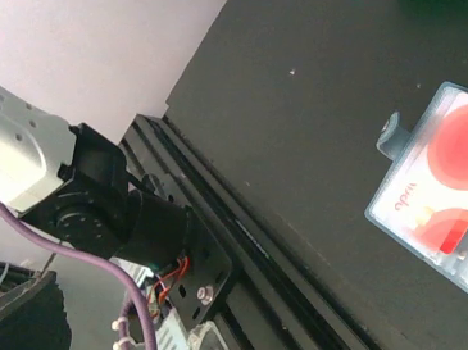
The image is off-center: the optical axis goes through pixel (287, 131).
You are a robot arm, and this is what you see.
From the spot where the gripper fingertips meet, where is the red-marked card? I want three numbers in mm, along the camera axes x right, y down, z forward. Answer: (87, -5, 190)
